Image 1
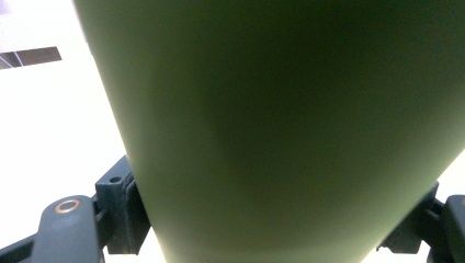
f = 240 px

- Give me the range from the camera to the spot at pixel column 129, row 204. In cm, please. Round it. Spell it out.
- Seven centimetres.
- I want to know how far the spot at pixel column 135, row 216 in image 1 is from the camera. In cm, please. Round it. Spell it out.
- Eight centimetres.
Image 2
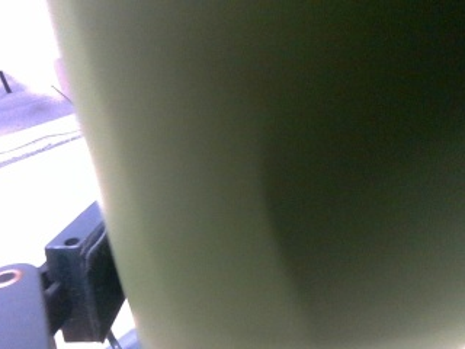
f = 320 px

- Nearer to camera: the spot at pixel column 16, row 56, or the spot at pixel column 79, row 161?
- The spot at pixel column 79, row 161.
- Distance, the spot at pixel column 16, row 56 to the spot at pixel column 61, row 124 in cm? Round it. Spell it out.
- Thirty-nine centimetres.
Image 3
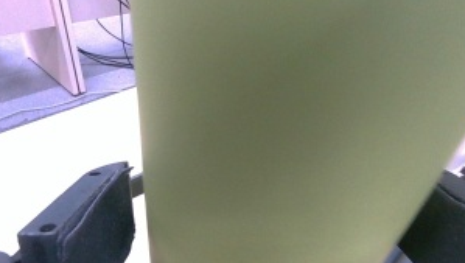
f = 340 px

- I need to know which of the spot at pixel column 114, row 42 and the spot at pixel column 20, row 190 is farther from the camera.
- The spot at pixel column 114, row 42.
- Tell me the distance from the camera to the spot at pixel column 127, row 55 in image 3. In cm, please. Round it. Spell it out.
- One hundred ninety-seven centimetres.
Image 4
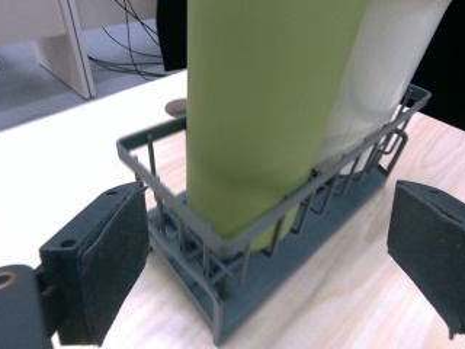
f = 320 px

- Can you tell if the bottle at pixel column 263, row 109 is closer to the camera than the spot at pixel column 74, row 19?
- Yep.
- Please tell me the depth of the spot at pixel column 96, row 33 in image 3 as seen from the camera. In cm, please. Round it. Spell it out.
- Two hundred seventeen centimetres.
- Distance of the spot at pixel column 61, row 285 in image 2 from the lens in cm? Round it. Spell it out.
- Seven centimetres.
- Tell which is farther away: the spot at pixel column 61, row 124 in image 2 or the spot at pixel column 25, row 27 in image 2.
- The spot at pixel column 61, row 124 in image 2.
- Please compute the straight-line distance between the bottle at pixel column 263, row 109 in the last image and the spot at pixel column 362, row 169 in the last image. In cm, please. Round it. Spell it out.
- Sixteen centimetres.
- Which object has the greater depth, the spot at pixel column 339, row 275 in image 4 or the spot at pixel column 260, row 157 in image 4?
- The spot at pixel column 339, row 275 in image 4.
